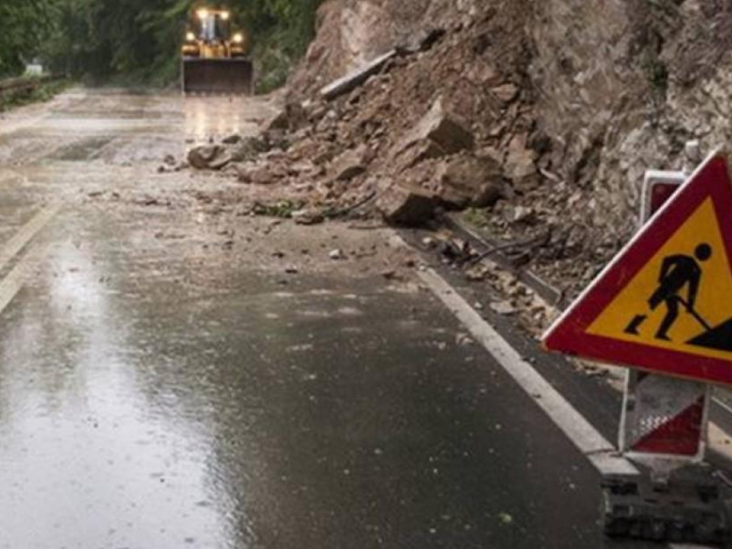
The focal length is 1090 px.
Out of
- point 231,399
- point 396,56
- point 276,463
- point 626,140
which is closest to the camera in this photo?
point 276,463

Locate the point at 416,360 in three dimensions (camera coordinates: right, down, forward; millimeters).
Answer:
(313, 535, 6826)

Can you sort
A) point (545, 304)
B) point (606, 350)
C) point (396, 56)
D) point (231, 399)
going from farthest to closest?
1. point (396, 56)
2. point (545, 304)
3. point (231, 399)
4. point (606, 350)

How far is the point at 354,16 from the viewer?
28.8 meters

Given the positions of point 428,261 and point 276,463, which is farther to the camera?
point 428,261

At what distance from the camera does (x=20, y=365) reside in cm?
650

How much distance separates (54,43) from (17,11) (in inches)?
1261

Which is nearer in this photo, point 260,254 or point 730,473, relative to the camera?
point 730,473

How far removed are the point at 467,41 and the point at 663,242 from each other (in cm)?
1286

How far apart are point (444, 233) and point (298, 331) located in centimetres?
426

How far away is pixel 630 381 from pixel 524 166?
8307 millimetres

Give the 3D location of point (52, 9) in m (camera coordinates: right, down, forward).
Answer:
(-20.44, -17.31, 71.31)

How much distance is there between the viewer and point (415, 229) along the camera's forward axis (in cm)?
1172

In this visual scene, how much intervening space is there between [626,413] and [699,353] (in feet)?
1.34

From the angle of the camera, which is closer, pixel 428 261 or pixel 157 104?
pixel 428 261

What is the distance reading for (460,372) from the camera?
6555 mm

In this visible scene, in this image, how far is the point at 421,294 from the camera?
873cm

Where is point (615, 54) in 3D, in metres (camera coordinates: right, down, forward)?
(2.48, -2.19, 10.92)

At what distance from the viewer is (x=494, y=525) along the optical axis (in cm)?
440

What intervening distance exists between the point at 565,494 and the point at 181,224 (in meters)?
8.05

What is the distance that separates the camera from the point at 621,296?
167 inches

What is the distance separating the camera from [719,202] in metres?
4.13

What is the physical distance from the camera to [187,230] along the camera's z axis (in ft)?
38.3
